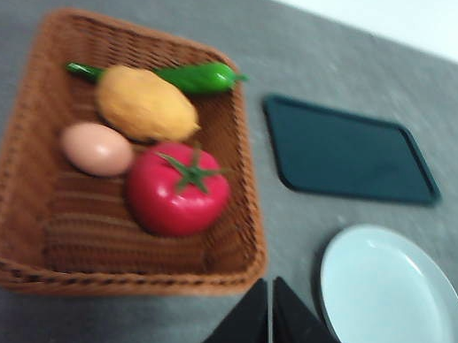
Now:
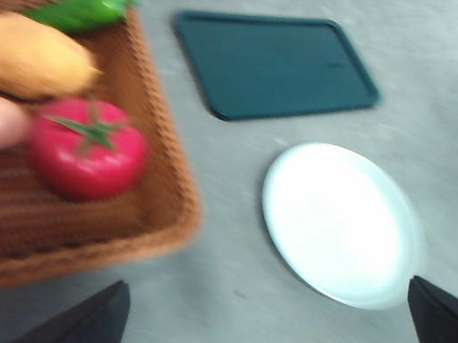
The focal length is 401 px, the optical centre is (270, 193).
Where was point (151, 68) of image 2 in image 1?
[246, 133]
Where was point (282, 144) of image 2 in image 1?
[342, 222]
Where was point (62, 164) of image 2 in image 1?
[157, 196]
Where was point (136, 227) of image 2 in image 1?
[201, 270]
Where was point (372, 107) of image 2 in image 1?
[432, 206]
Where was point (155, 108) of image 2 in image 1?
[244, 165]
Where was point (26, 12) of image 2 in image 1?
[153, 70]
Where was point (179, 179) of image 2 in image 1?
[255, 231]
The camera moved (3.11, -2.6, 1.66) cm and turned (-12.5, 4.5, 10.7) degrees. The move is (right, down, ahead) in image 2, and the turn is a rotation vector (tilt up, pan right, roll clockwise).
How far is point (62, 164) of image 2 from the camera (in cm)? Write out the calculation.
Same point in image 1: (157, 196)
Lens distortion: small
With the camera's turn undone = (157, 196) rotated by (12.5, -4.5, -10.7) degrees = (114, 132)
Shift in x = 114 - 62 = 52 px
Pixels from centre = 114 - 270 = -156 px
Depth = (focal length * move right - pixels from centre * move ahead) / shift = (401 * 3.11 - (-156) * 1.66) / 52 = (1247.11 - (-258.96)) / 52 = 1506.07 / 52 = 29.0 cm
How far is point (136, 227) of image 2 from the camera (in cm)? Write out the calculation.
Same point in image 1: (201, 270)
Lens distortion: small
With the camera's turn undone = (201, 270) rotated by (12.5, -4.5, -10.7) degrees = (177, 197)
Shift in x = 177 - 136 = 41 px
Pixels from centre = 177 - 270 = -93 px
Depth = (focal length * move right - pixels from centre * move ahead) / shift = (401 * 3.11 - (-93) * 1.66) / 41 = (1247.11 - (-154.38)) / 41 = 1401.49 / 41 = 34.2 cm
